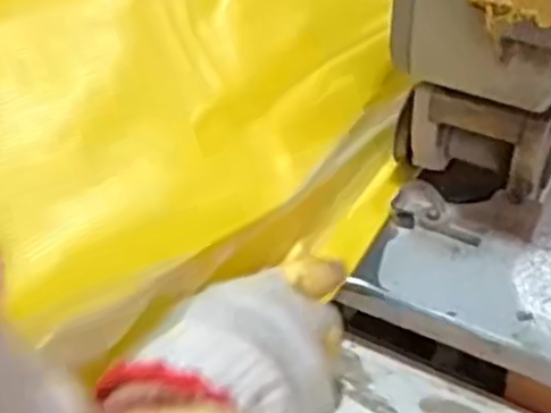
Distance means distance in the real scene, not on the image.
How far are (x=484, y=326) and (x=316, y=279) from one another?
0.086m

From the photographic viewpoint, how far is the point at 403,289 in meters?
0.405

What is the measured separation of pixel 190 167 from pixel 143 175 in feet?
0.084

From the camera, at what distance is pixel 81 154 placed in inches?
14.64

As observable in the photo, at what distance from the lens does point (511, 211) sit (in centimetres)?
44.4

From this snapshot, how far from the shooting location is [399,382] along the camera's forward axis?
419 millimetres

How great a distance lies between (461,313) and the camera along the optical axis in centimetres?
39.1

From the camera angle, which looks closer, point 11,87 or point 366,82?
point 11,87

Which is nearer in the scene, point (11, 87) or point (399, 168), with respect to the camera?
point (11, 87)

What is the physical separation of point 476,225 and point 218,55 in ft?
0.583

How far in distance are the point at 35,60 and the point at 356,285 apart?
0.195 m

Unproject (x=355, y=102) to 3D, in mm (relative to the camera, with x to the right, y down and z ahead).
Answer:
(46, -59, 455)

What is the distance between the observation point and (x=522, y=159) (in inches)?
15.99

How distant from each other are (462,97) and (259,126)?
10.8cm

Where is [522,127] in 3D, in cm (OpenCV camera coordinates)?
(12.3, -3.9, 39.2)

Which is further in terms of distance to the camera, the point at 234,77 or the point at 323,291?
the point at 234,77

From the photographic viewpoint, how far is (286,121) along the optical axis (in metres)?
0.436

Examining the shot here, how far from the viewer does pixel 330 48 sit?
480 mm

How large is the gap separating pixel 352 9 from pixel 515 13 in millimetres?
185

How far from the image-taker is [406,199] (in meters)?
0.446

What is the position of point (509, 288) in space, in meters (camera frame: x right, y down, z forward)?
(0.120, 0.042, 0.401)
